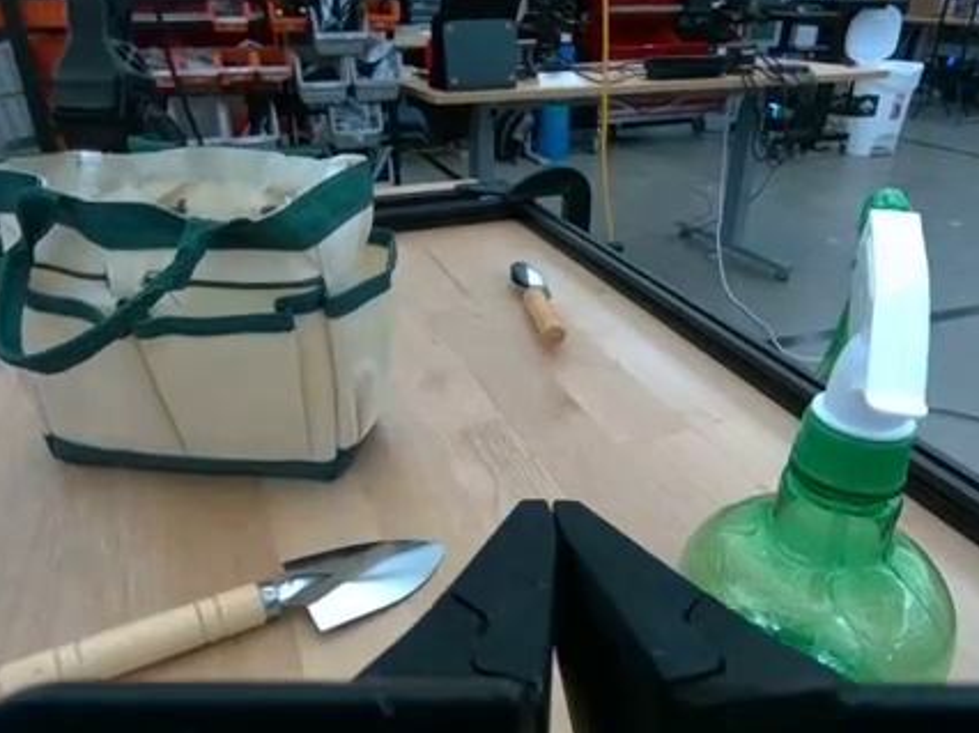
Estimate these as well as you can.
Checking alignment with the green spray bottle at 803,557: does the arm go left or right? right
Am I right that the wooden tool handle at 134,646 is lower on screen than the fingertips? yep
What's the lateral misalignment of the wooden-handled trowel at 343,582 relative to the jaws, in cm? 6.6 to the left
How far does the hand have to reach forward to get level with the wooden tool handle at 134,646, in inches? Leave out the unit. 5.0
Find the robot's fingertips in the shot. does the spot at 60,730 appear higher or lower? lower
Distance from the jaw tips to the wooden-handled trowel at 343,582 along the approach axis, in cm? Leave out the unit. 17.0
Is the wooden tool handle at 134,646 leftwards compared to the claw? yep
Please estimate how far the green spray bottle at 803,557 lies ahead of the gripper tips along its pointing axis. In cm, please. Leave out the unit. 9.7
